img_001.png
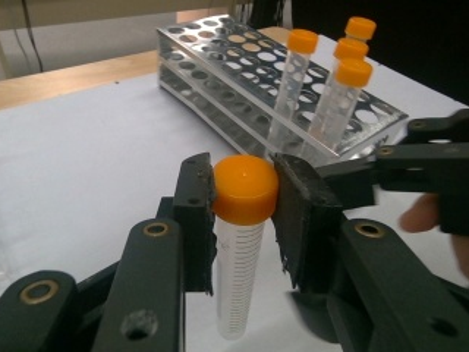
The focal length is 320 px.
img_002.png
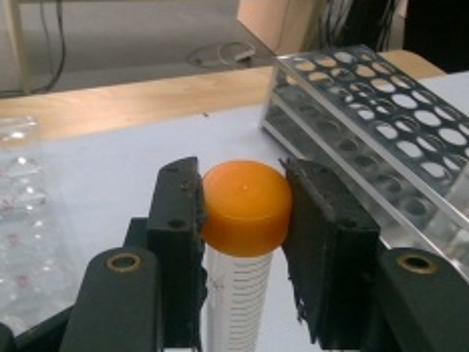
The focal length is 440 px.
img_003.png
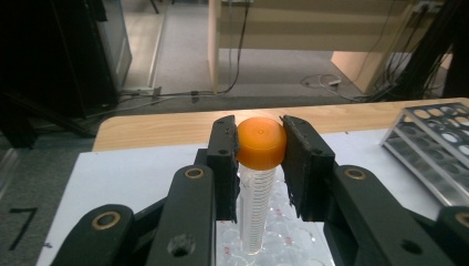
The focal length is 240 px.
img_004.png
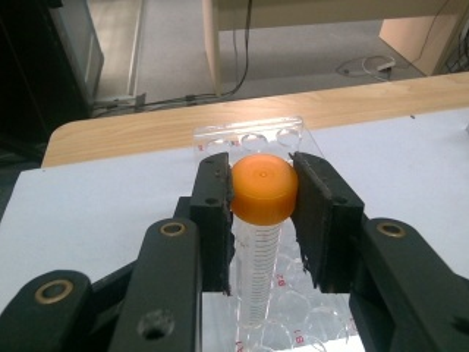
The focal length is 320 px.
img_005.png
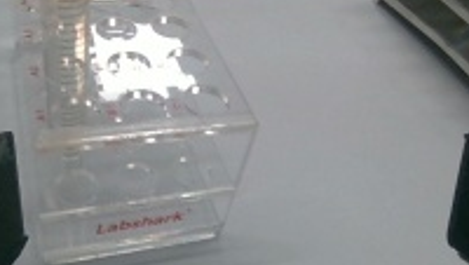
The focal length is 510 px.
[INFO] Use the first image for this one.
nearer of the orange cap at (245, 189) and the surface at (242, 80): orange cap at (245, 189)
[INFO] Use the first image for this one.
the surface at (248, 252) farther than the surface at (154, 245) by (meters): 0.04
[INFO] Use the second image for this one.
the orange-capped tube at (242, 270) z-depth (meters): 0.10
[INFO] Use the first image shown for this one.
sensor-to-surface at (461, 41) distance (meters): 0.93
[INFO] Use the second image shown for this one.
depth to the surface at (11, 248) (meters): 0.19
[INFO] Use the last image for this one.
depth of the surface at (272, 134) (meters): 0.29
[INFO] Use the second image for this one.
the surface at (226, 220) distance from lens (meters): 0.09
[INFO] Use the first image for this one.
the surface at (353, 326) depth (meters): 0.07
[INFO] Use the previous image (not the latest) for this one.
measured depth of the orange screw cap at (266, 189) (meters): 0.09
